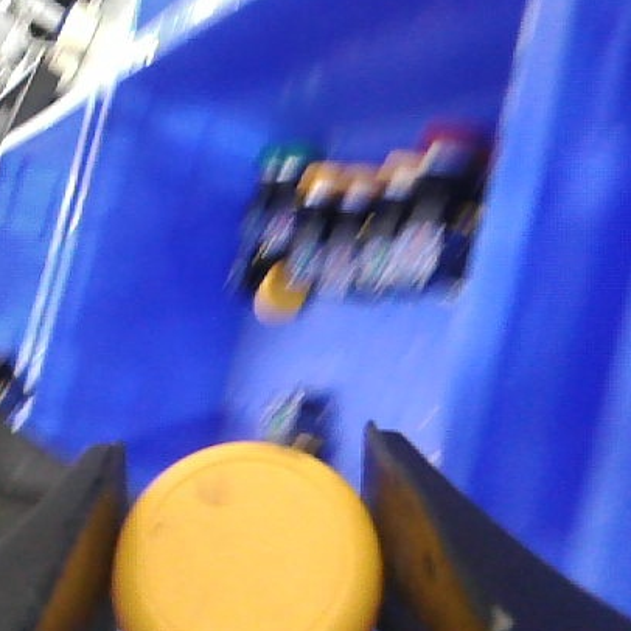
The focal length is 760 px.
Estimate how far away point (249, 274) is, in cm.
59.4
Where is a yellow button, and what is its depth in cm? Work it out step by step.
Location: (251, 569)
Endpoints: (115, 560), (379, 560)
Size in pixels = 379 − 115 = 264 px
Actual size ≈ 3.4 cm
Distance from the camera = focal length × actual size ÷ size in pixels = 760 × 3.4 ÷ 264 = 9.8 cm
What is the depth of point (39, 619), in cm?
7.1
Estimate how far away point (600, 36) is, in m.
0.217
